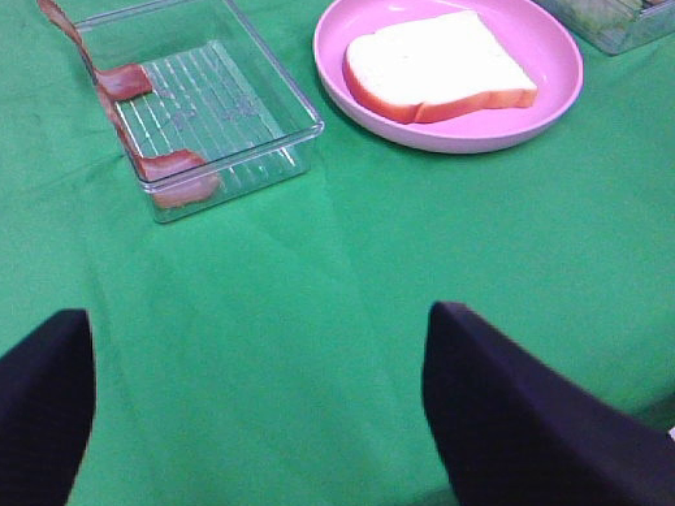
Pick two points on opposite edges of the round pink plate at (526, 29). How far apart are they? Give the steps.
True span ≈ 20.7 cm
Opposite edges: (316, 63), (582, 63)
Span in the image = 582 - 316 = 266 px
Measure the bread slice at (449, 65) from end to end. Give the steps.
True span ≈ 13.3 cm
Opposite edges: (346, 83), (509, 56)
Span in the image = sqrt((509 - 346)^2 + (83 - 56)^2) = 165 px
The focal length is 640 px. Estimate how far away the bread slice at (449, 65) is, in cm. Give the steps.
Depth = focal length * true span / span in the image = 640 * 13.3 / 165 = 51.6 cm
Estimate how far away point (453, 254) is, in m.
0.43
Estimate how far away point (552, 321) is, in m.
0.40
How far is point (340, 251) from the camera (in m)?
0.43
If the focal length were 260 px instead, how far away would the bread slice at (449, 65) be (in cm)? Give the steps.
Depth = focal length * true span / span in the image = 260 * 13.3 / 165 = 21.0 cm
